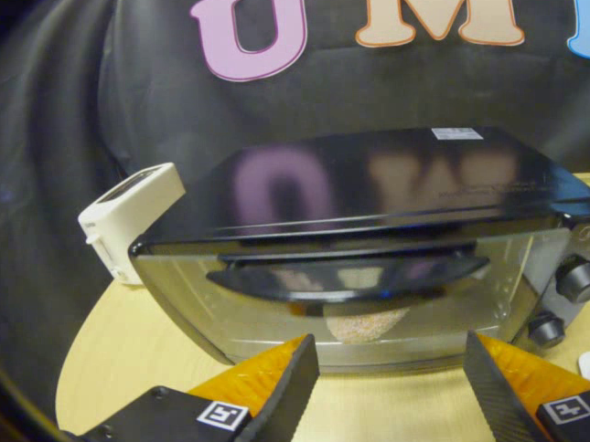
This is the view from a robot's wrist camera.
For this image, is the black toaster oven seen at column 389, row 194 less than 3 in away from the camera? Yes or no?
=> No
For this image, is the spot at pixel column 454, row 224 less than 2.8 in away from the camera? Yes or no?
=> No
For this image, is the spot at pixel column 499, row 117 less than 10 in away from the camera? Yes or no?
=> No
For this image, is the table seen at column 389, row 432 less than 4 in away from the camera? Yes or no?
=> No
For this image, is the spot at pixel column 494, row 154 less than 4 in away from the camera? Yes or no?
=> No
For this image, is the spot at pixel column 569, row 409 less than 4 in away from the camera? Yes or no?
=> Yes
